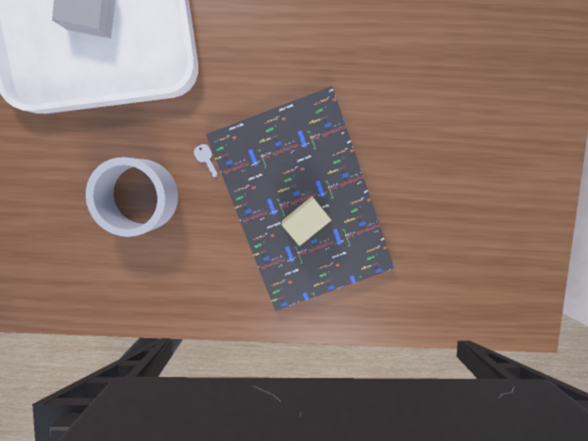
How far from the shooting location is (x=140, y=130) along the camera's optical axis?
17.97 inches

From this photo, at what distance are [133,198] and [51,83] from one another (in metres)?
0.17

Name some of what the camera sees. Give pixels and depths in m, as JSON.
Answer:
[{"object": "key", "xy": [205, 157], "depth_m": 0.457}, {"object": "block", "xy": [305, 221], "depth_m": 0.418}, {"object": "book", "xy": [283, 178], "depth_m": 0.450}]

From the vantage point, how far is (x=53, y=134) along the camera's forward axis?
1.498 feet

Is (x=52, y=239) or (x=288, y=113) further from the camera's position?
(x=52, y=239)

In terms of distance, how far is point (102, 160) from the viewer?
1.513 feet

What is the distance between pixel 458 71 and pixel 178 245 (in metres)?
0.42

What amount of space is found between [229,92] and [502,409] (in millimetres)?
447

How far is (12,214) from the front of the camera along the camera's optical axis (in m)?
0.47

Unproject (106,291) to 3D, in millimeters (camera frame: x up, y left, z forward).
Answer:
(-96, 255, 484)

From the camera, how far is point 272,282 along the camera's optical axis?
0.47 metres

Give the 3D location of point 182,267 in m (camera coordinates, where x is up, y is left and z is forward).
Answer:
(-0.064, 0.150, 0.480)

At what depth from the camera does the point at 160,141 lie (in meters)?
0.46

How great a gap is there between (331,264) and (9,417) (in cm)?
143.0

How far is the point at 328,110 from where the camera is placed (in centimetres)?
44.0

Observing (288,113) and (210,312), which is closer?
(288,113)

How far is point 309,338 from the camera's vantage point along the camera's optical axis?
1.617 ft
